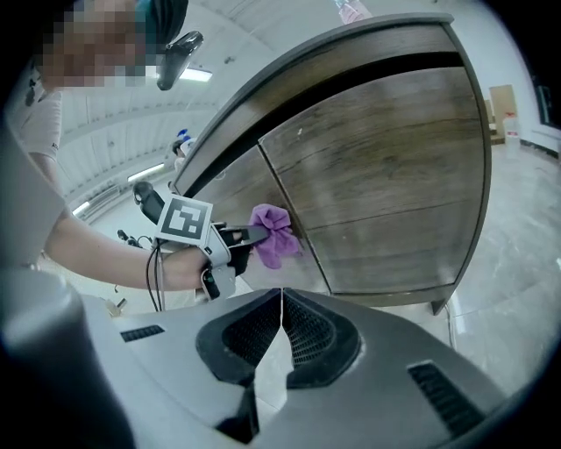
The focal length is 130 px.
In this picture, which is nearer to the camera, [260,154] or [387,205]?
[387,205]

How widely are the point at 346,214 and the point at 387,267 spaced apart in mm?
170

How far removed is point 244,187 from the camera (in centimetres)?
28.0

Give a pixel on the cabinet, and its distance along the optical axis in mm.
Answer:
(386, 166), 154 mm

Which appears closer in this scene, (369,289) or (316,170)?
(316,170)

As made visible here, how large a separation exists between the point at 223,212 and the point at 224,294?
0.241 meters

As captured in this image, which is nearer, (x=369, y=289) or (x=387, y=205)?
(x=387, y=205)

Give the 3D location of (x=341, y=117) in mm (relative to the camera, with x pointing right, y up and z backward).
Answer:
(86, 148, -145)

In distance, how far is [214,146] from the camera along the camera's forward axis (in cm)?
24.5

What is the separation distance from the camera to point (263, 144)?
212 millimetres

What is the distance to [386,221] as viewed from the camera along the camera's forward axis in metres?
0.197

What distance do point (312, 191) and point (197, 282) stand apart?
23.8 cm

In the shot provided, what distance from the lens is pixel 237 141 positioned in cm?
22.3

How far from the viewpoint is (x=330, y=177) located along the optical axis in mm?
201

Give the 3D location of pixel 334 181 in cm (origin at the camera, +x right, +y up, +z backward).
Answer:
(8.9, 6.8, -20.2)

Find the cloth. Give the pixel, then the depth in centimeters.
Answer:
(276, 231), 27.5 centimeters

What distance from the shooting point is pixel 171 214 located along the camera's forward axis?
144 millimetres

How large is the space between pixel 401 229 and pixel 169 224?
36.1 cm

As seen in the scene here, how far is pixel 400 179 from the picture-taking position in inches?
6.02
